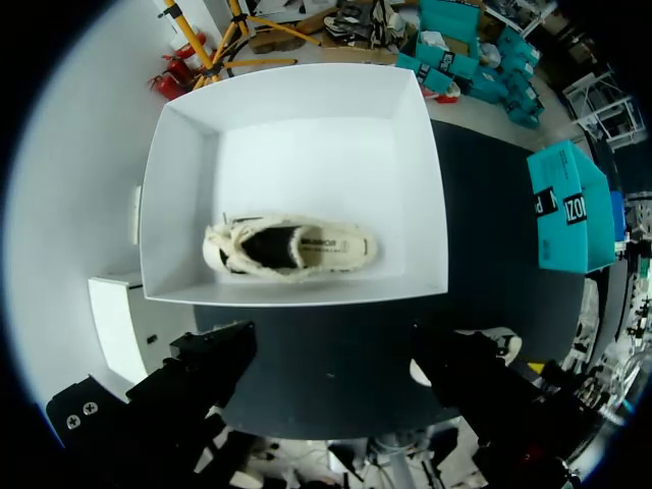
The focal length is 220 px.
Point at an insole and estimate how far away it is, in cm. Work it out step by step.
Position in the image: (329, 249)
Endpoints: (330, 267), (334, 231)
Size in pixels = √((334 - 330)² + (267 - 231)²) = 36 px
Real size ≈ 5.4 cm
Depth = focal length × real size / size in pixels = 220 × 5.4 / 36 = 33.0 cm
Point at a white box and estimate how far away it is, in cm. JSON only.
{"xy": [322, 142], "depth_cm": 33.8}
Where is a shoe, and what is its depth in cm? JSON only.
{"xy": [283, 249], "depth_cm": 30.2}
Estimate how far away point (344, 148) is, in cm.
33.8
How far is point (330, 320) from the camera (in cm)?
34.6
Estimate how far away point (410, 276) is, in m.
0.32
